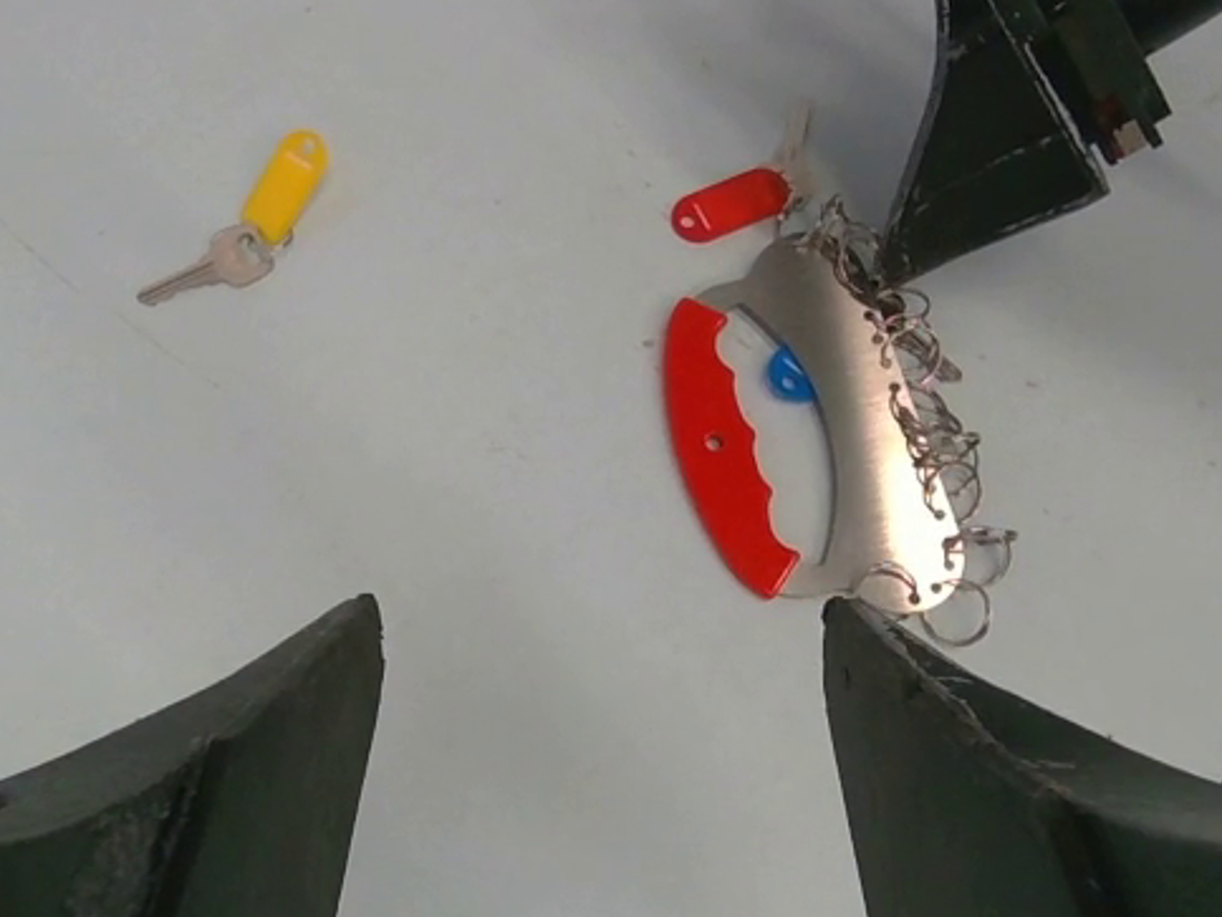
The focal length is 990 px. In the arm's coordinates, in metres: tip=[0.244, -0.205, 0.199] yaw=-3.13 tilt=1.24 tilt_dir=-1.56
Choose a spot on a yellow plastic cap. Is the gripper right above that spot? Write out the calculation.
Yellow plastic cap: at (268, 200)
Spot straight below the gripper: (605, 756)
Error right in the picture ≈ -0.130 m
Error up in the picture ≈ 0.208 m
Picture right, in the arm's axes = (cos(yaw), sin(yaw)) = (cos(-3.13), sin(-3.13)) = (-1.000, -0.012)
Picture up, in the arm's axes = (-sin(yaw), cos(yaw)) = (0.012, -1.000)
Move = error right * picture right + error up * picture up = -0.130 * (-1.000, -0.012) + 0.208 * (0.012, -1.000) = (0.132, -0.206) m
New position = tip + move = (0.244, -0.205) + (0.132, -0.206) = (0.376, -0.411) m
Length of the move = sqrt(0.132^2 + (-0.206)^2) = 0.245 m
Lined up (within 0.02 m)? 0.245 >= 0.02, so no
